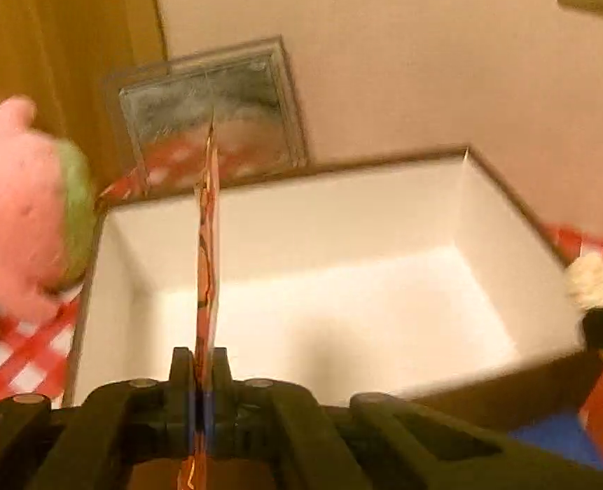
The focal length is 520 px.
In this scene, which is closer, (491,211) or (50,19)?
(491,211)

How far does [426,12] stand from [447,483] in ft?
1.736

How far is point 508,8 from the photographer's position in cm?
45.7

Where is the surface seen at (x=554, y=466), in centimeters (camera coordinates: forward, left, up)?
(6.9, -4.0, -3.3)

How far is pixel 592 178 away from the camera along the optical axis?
0.505m

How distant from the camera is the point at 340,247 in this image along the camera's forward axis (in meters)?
0.501

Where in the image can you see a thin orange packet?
[207, 249]

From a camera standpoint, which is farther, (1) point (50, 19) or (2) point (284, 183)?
(1) point (50, 19)

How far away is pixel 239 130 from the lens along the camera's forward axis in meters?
0.591

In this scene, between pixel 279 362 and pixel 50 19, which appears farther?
pixel 50 19

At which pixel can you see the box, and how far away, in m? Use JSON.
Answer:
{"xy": [524, 221], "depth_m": 0.385}

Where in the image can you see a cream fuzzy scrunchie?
(591, 281)

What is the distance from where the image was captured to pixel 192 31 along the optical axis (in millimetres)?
659

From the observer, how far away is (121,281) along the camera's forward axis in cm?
44.5

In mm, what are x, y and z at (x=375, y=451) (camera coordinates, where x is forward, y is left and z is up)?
(85, -14, -35)

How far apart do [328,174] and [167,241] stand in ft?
0.510

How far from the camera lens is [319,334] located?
44.8 cm

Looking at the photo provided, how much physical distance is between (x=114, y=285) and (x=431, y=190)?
0.975 feet

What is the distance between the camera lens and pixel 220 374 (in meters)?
0.118

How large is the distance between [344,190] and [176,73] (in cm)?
23.8
